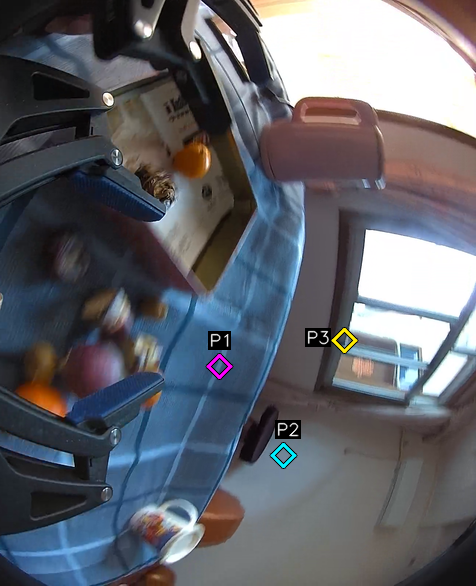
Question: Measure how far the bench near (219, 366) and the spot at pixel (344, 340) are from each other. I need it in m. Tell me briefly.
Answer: That's roughly 1.577 meters.

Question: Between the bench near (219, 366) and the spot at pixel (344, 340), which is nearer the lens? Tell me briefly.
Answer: The bench near (219, 366), by the look of it.

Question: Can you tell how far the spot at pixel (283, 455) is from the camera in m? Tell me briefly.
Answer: Its depth is about 1.820 meters.

